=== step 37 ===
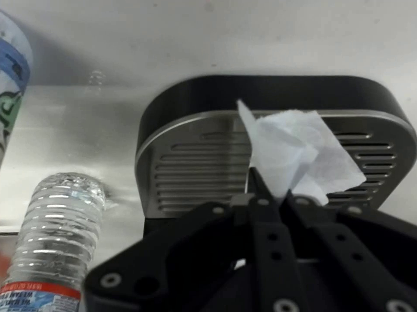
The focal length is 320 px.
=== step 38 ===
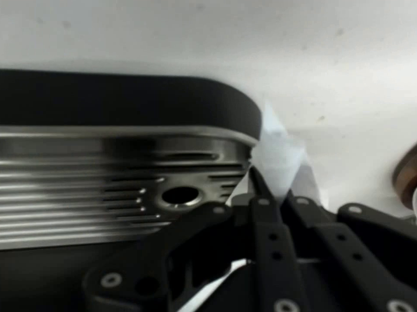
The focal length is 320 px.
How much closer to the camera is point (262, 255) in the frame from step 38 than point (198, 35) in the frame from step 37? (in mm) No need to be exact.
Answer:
96 mm
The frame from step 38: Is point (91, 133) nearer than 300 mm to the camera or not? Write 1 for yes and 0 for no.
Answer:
1
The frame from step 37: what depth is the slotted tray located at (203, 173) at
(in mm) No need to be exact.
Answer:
229 mm
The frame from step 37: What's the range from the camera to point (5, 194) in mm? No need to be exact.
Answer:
300 mm
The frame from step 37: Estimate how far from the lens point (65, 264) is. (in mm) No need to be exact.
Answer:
234 mm
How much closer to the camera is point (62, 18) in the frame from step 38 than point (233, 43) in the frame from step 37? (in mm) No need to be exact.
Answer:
60 mm
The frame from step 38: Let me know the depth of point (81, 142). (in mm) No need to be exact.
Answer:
142 mm
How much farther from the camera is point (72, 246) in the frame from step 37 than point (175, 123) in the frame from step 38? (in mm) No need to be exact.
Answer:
100 mm
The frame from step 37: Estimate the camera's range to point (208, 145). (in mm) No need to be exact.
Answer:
208 mm
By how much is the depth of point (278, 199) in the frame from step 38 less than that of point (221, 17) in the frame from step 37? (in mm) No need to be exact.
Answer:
37 mm
